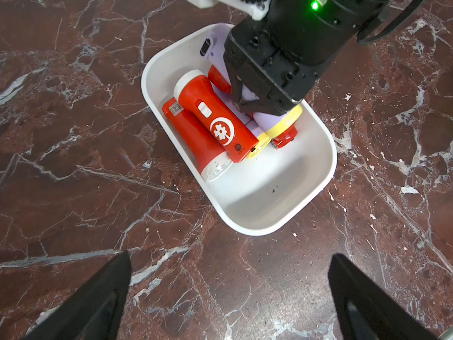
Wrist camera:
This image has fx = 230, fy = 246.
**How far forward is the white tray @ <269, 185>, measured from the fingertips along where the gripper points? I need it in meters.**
0.191 m

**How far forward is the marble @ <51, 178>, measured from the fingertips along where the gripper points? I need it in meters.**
0.177 m

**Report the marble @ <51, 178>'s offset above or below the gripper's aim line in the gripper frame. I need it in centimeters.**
down: 8.9 cm

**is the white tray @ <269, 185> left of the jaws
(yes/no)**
no

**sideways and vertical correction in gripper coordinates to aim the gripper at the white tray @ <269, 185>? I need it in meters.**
right: 0.057 m and down: 0.111 m

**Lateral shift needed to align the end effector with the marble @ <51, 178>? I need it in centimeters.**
left: 23.2 cm

